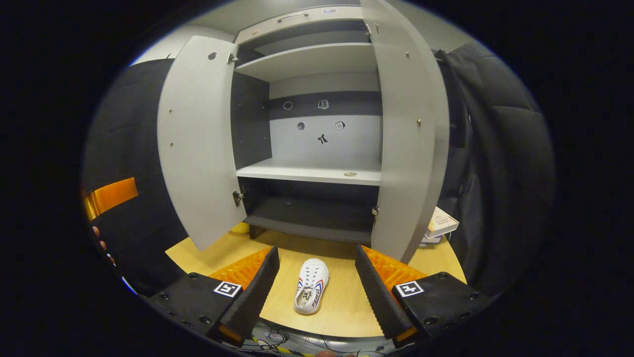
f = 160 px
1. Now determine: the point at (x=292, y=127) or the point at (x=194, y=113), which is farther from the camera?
the point at (x=292, y=127)
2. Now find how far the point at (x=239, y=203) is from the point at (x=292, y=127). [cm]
42.0 cm
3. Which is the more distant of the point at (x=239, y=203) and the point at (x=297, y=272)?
the point at (x=239, y=203)
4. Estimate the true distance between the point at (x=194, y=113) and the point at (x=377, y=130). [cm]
62.4 cm
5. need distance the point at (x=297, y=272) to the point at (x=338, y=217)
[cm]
25.0 cm
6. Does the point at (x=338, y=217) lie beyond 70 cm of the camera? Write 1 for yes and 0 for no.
0
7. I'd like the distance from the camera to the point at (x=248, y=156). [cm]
55.1 cm
